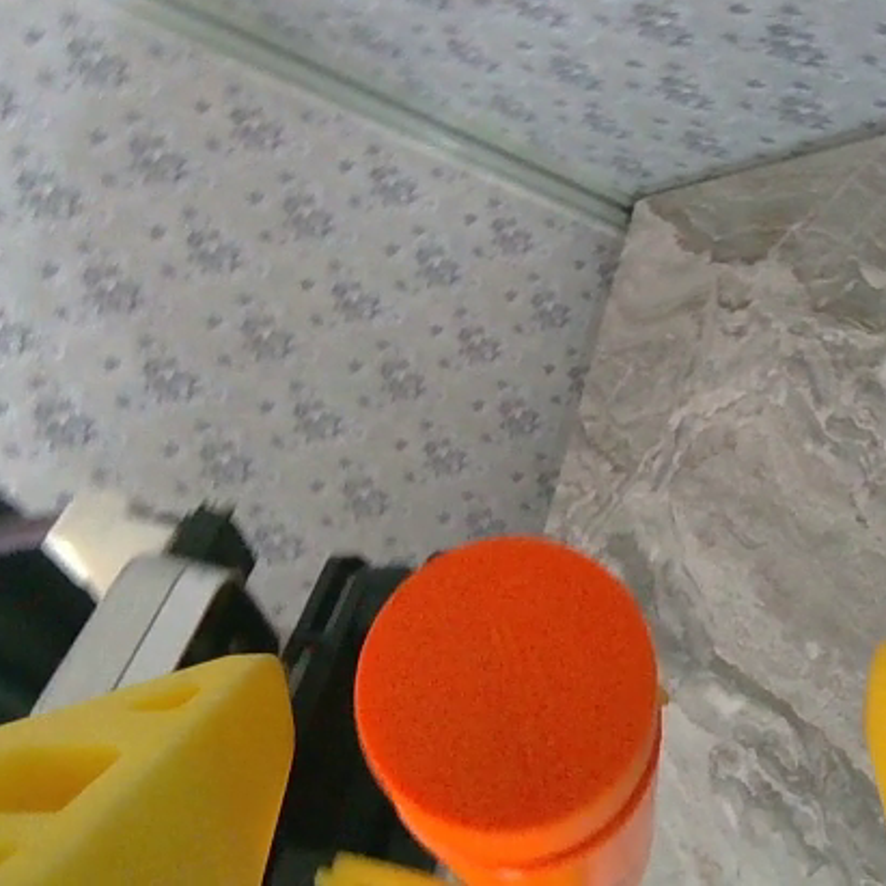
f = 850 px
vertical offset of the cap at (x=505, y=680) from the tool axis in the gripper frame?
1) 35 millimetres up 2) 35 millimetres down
2
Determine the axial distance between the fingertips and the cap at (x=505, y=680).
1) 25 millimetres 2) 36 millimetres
2
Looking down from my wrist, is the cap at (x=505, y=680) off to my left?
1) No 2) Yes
2
